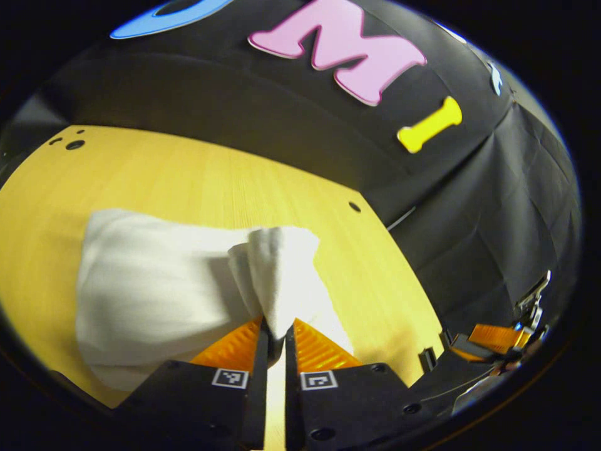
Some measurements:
Q1. How far does the camera sit from the spot at pixel 163,215 in inches? A rough figure will do. Spell it out.
A1. nine inches

Q2. How big is the depth gap between the spot at pixel 176,128 and the spot at pixel 152,202 in inches? A rough figure will do. Spell it out.
A2. four inches

Q3. Depth ordering question: the spot at pixel 357,192 in front of the spot at pixel 353,262 relative to the camera? True or false?
A3. false

Q4. How far does the spot at pixel 359,123 lie from the point of view of this shot in inches? A rough figure will do. Spell it out.
A4. seventeen inches

Q5. Let me know the depth of the spot at pixel 340,286. [inches] A rough figure will do. Spell it out.
A5. thirteen inches

Q6. Quick check: how far is the spot at pixel 340,286 from the spot at pixel 353,262 in inches? A rough figure will do. Spell it out.
A6. four inches

